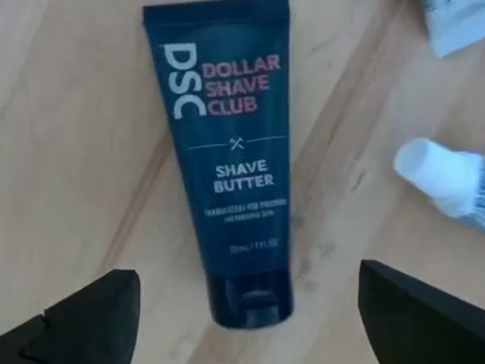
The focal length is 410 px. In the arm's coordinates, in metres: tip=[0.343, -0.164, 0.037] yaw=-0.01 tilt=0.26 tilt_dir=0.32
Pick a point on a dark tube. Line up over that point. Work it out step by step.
Dark tube: at (229, 149)
Where the gripper would land: (228, 252)
Gap right in the image ≈ 0.003 m
Gap up in the image ≈ 0.031 m
Image right, in the arm's axes = (cos(yaw), sin(yaw)) = (cos(-0.01), sin(-0.01)) = (1.000, -0.010)
Image up, in the arm's axes = (-sin(yaw), cos(yaw)) = (0.010, 1.000)
Move = gap right × image right + gap up × image up = 0.003 × (1.000, -0.010) + 0.031 × (0.010, 1.000) = (0.003, 0.031) m
Target = tip + move = (0.343, -0.164) + (0.003, 0.031) = (0.346, -0.133) m
Distance to move = √(0.003² + 0.031²) = 0.031 m
Lined up before moving (within 0.02 m)? 0.031 ≥ 0.02, so no
